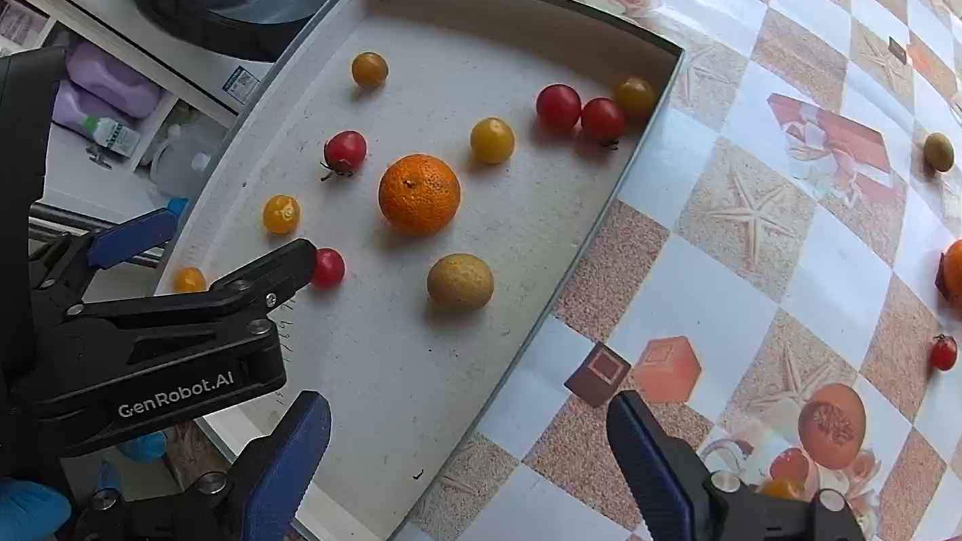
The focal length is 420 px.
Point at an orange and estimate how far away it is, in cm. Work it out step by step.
Pixel: (418, 195)
Edges: (390, 224), (448, 165)
Size in the image = sqrt((448 - 390)^2 + (224 - 165)^2) = 83 px
True size ≈ 3.7 cm
Depth = focal length * true size / size in the image = 420 * 3.7 / 83 = 18.7 cm
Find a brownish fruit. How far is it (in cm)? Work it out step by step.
Pixel: (458, 281)
Edges: (426, 283), (494, 283)
Size in the image = 494 - 426 = 68 px
True size ≈ 2.9 cm
Depth = focal length * true size / size in the image = 420 * 2.9 / 68 = 17.9 cm
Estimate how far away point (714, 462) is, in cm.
15.6
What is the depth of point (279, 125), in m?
0.24
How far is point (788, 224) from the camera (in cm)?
16.1
